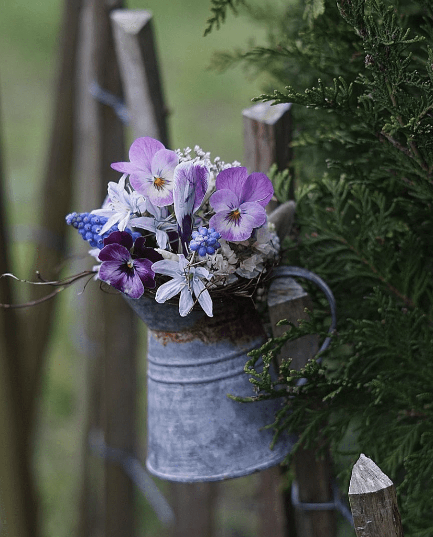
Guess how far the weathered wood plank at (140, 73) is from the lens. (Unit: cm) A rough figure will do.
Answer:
67
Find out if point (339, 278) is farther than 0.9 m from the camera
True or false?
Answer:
False.
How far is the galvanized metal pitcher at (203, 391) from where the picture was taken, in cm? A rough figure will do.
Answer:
53
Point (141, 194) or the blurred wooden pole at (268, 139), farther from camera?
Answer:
blurred wooden pole at (268, 139)
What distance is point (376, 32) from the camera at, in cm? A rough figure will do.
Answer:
47
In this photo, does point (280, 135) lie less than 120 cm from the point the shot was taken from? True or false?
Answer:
True.
